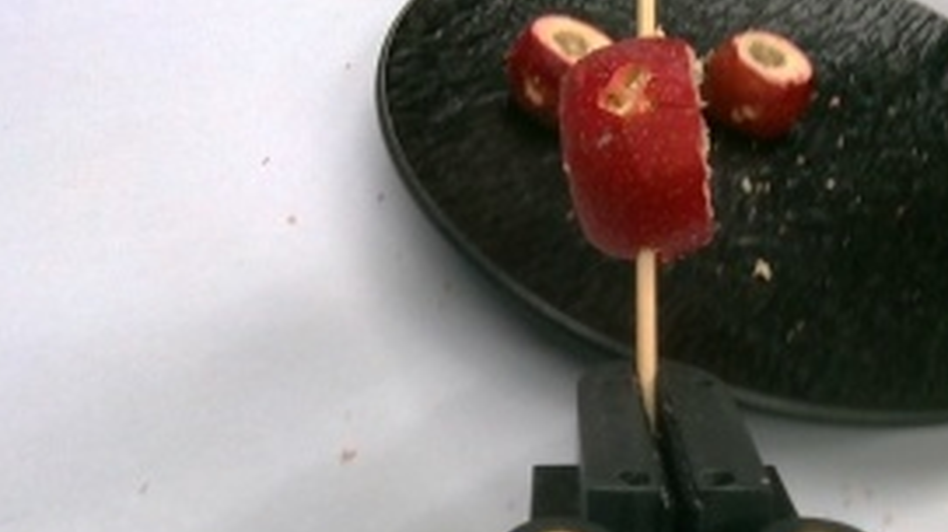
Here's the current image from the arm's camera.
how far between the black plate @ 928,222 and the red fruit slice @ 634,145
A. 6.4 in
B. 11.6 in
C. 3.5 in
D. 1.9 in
A.
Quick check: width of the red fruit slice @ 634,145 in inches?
0.7 in
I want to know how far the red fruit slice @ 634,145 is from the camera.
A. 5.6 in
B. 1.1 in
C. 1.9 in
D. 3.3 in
D.
